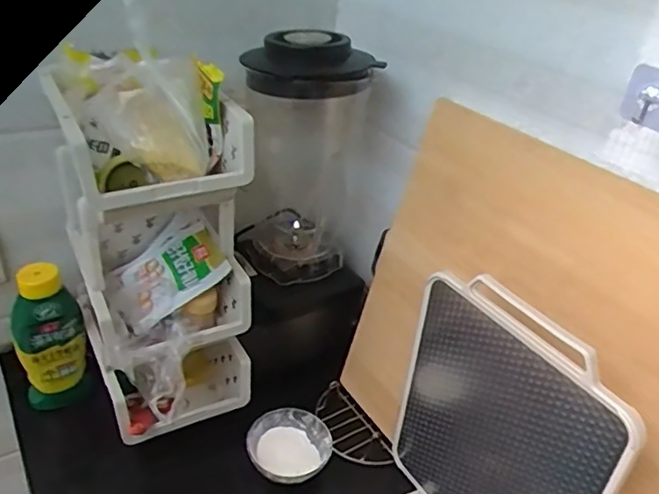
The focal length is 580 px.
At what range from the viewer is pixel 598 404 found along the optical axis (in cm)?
54.5

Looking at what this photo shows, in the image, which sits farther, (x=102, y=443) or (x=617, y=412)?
(x=102, y=443)

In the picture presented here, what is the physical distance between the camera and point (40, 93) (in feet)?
2.240

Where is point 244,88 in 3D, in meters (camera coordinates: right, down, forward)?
(-0.123, -0.230, 0.839)

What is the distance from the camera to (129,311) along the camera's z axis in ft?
2.603

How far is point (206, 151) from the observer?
0.714 m

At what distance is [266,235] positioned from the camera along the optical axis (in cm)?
104.9

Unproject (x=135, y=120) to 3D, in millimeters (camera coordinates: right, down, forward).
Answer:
(-234, -153, 701)

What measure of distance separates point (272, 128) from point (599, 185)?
47.7cm

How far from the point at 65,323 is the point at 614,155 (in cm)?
74.3

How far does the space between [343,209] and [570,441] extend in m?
0.531

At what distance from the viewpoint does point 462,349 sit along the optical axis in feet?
2.333

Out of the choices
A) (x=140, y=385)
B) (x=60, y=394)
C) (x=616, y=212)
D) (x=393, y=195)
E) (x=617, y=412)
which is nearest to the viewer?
(x=617, y=412)

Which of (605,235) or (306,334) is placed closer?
(605,235)

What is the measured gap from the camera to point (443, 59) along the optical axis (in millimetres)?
835

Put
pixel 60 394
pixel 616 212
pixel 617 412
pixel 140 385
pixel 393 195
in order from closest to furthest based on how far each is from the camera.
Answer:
1. pixel 617 412
2. pixel 616 212
3. pixel 140 385
4. pixel 60 394
5. pixel 393 195

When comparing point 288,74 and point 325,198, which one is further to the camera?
point 325,198

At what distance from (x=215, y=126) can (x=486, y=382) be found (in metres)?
0.447

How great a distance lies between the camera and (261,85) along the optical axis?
2.631 ft

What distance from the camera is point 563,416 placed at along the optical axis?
586 millimetres

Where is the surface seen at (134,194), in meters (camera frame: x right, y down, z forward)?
(-0.207, -0.055, 0.616)

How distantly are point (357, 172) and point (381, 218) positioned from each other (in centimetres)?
11.6

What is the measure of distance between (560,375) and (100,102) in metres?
0.604
